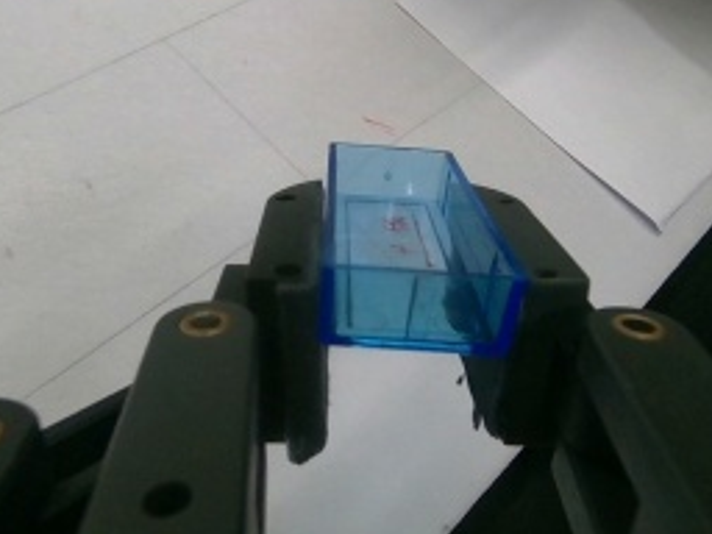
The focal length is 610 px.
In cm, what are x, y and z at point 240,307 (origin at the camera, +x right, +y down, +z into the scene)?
(-1.6, 0.6, 8.4)

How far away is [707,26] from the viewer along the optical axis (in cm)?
31.4

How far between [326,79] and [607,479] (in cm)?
20.1

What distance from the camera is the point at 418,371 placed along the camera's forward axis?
7.55 inches

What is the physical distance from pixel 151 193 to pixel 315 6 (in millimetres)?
118

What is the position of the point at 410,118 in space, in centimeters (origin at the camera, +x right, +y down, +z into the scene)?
(2.1, -5.9, 24.4)

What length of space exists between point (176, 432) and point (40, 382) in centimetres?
12.9

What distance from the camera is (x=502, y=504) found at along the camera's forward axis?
7.46 inches

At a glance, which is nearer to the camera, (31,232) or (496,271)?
(496,271)

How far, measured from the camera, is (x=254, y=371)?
7.2cm

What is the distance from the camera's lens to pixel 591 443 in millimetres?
82

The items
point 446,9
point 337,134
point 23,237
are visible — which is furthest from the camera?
point 446,9

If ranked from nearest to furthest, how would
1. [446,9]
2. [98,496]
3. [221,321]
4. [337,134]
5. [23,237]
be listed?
[98,496]
[221,321]
[23,237]
[337,134]
[446,9]

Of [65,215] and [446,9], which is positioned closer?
[65,215]

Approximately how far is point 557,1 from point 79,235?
24.6 centimetres

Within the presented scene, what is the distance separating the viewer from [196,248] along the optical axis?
197 millimetres

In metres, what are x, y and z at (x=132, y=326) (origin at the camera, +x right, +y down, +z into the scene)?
(-0.068, 0.018, 0.180)

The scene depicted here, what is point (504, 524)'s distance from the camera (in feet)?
0.64

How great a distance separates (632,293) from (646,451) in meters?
0.18

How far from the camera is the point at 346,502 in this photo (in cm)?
16.8

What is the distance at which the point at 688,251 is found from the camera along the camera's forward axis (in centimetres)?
23.8

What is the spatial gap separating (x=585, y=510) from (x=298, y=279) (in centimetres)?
5.0

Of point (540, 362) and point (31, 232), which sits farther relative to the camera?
point (31, 232)
